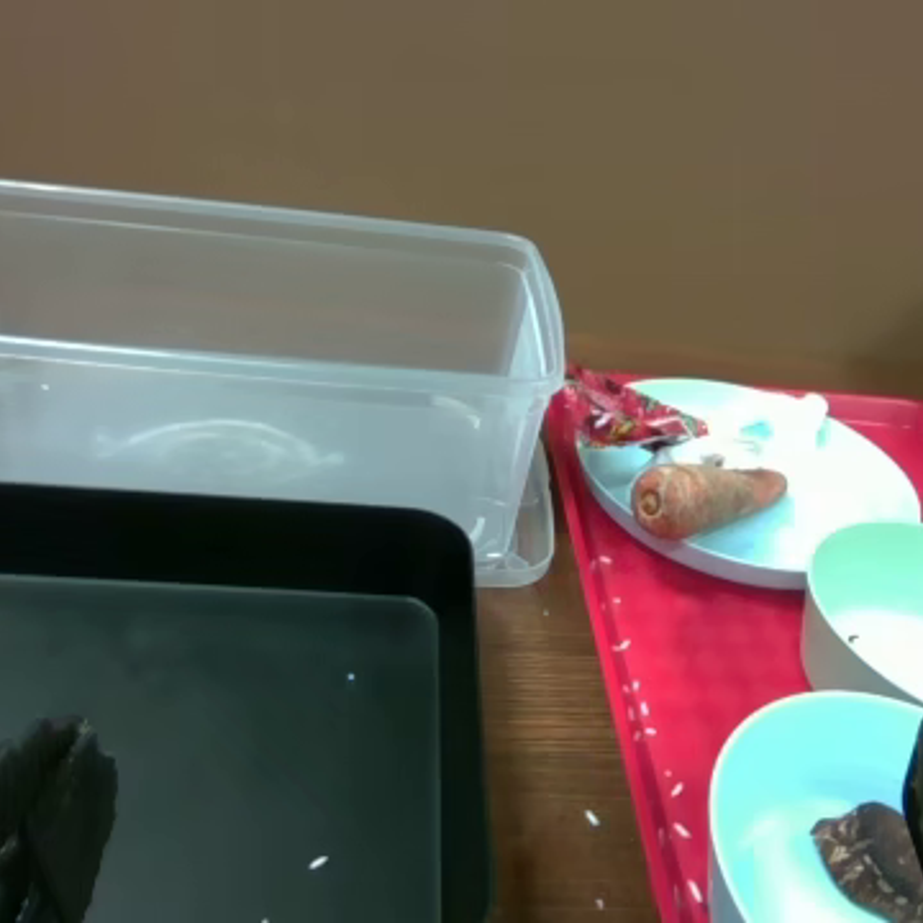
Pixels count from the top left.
The red tray seen at [693, 631] is located 280 millimetres from the end effector's fingertips.
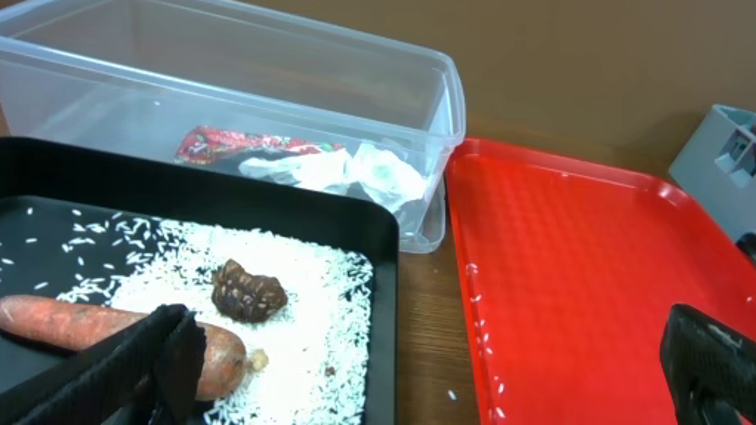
The red tray seen at [591, 246] is located 373 millimetres from the end effector's fingertips.
